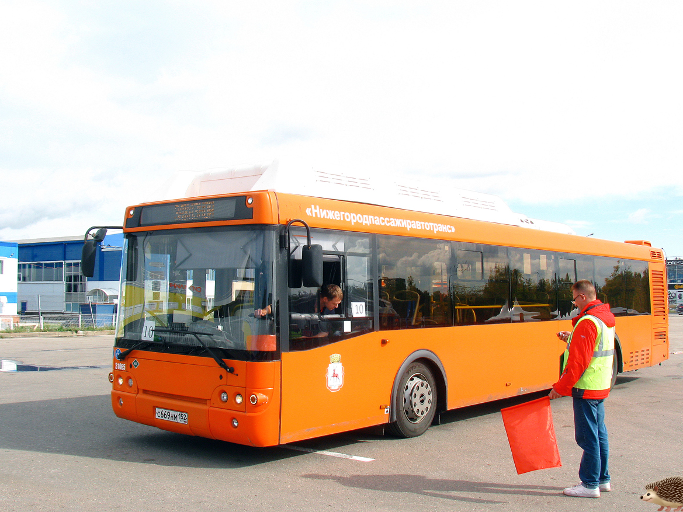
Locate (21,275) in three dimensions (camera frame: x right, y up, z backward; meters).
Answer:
(-31.10, -1.93, -59.20)

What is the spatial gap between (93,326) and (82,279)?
26184mm

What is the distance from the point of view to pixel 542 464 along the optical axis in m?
5.29

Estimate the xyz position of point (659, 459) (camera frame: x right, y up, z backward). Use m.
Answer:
(3.44, -2.21, -6.56)

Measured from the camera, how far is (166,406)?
6.31 m

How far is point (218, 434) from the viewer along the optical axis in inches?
231

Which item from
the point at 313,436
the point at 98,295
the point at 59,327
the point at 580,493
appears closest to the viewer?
the point at 580,493

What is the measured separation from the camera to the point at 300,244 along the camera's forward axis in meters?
6.15

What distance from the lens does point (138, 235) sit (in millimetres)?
6897

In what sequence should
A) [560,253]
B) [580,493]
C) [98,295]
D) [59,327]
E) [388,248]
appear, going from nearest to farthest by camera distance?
1. [580,493]
2. [388,248]
3. [560,253]
4. [59,327]
5. [98,295]

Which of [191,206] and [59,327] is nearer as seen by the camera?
[191,206]

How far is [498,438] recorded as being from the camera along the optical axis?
296 inches

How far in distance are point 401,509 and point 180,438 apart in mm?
3502

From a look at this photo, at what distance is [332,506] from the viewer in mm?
4868

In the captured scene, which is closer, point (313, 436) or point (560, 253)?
point (313, 436)

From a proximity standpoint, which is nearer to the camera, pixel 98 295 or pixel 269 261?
pixel 269 261

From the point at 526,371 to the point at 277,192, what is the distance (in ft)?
17.8

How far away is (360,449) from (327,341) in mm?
1439

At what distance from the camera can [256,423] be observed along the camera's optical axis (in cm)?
566

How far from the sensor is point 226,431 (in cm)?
580

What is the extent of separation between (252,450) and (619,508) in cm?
374

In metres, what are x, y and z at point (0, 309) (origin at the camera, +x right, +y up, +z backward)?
(-25.17, -3.97, -44.89)

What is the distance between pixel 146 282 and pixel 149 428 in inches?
92.4
